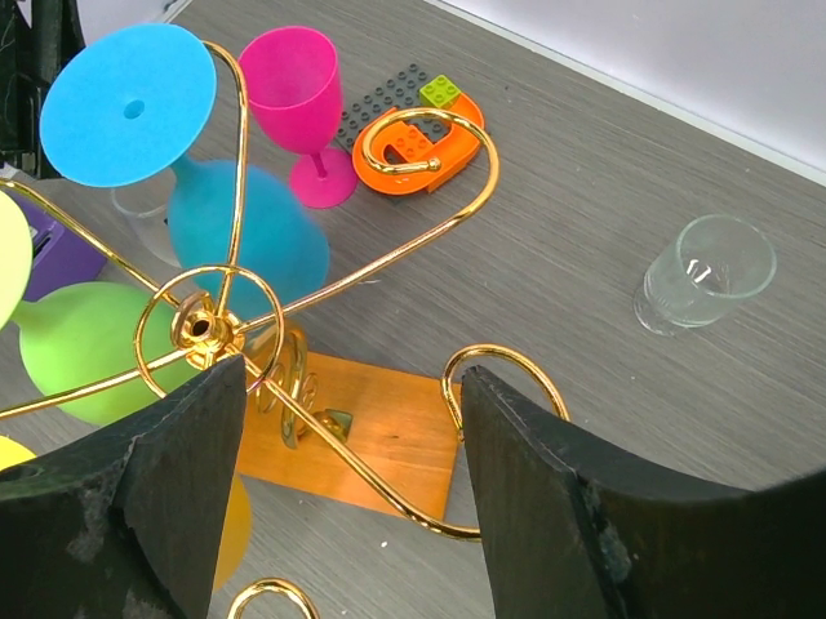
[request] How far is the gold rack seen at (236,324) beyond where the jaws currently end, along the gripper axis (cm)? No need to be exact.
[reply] About 5 centimetres
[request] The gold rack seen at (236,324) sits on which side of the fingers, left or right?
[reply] Left
